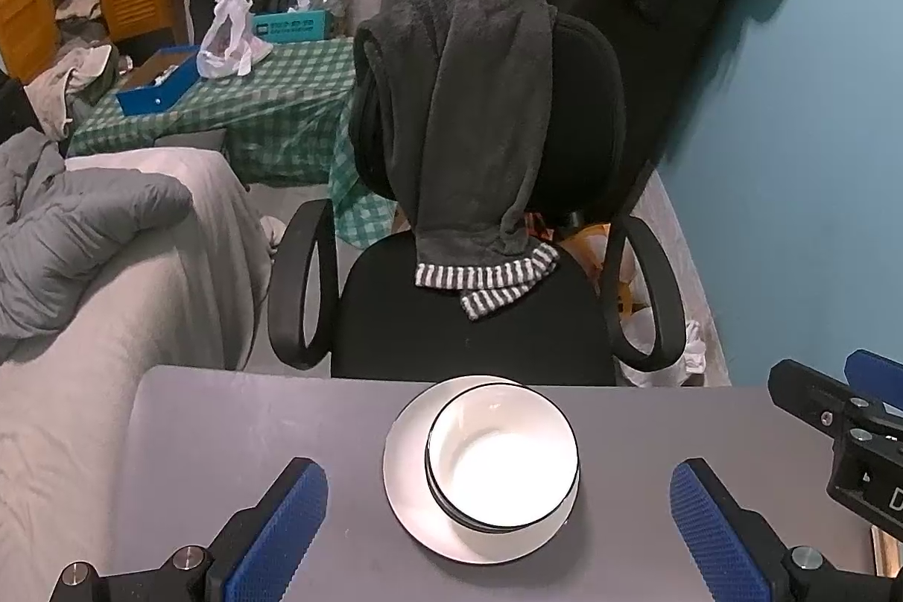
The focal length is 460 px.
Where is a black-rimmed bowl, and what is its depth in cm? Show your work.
Position in the image: (504, 466)
Opposite edges: (425, 467), (577, 447)
Apparent size = √((577 − 425)² + (467 − 447)²) = 153 px
Physical size ≈ 11.2 cm
Distance = focal length × physical size ÷ apparent size = 460 × 11.2 ÷ 153 = 33.7 cm
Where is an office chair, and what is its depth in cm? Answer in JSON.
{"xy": [477, 317], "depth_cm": 77.7}
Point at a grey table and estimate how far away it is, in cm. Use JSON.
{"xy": [217, 428], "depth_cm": 40.1}
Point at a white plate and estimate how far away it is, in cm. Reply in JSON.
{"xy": [410, 503], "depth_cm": 37.6}
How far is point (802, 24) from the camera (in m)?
0.549
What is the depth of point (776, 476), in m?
0.476
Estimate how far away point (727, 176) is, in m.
0.864
